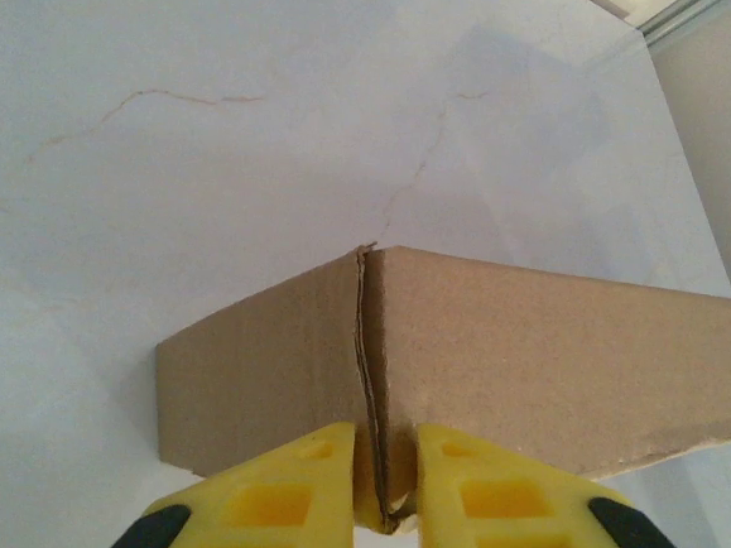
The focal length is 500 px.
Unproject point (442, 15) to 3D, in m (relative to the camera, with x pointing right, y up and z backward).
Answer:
(0.068, 0.227, -0.429)

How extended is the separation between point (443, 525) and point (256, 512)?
0.095 feet

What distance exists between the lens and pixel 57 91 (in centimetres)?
23.0

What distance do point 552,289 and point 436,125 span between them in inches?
10.40

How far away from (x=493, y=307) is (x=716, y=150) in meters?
0.759

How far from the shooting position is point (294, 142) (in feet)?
0.977

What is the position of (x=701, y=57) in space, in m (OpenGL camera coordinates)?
(0.498, 0.321, -0.708)

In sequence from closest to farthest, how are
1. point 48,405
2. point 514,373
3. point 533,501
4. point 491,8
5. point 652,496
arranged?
point 533,501 → point 514,373 → point 48,405 → point 652,496 → point 491,8

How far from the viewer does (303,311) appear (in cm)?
12.6

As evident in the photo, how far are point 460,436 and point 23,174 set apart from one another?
0.712ft

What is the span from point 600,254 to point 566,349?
0.361 m

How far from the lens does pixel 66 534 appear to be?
186mm

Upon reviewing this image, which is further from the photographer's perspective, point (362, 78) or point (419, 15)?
point (419, 15)

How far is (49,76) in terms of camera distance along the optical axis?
23.0 centimetres

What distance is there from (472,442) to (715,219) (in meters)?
0.782

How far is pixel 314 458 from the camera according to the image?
7.9 centimetres

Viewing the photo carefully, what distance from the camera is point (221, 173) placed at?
0.868 ft

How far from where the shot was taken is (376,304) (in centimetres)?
10.6

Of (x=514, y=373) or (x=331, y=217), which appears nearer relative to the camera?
(x=514, y=373)

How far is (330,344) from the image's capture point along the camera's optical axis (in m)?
0.116

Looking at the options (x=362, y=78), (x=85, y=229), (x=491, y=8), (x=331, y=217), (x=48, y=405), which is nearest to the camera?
(x=48, y=405)

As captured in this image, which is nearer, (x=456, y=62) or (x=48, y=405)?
(x=48, y=405)

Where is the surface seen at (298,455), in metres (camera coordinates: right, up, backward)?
(-0.011, -0.029, -0.079)
